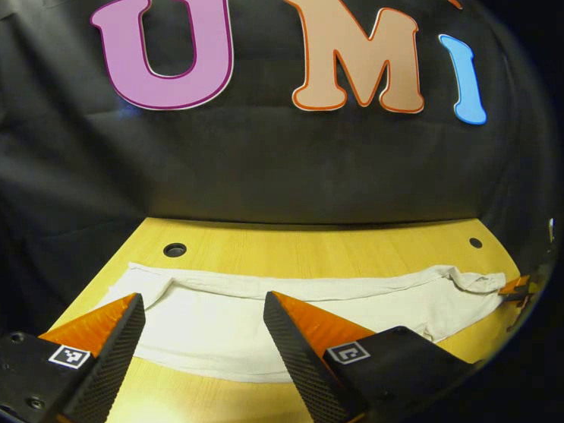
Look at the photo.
1. Depth estimate for the bench at x=326, y=260, please.
50.0 cm.
2. please estimate depth for point x=332, y=307
39.4 cm.
3. How far back from the lens is the trousers at x=228, y=326?
34.9 cm.
4. Depth reading at point x=170, y=374?
25.4 cm.
5. Report the point-to-point distance between the bench at x=326, y=260 and the trousers at x=228, y=326.
24.7 cm.
6. Is it the case that point x=187, y=48 is closer to the camera than point x=159, y=108? Return a boolean.
True
7. Could you estimate how far point x=127, y=74 is from the camera?
32.5 cm.
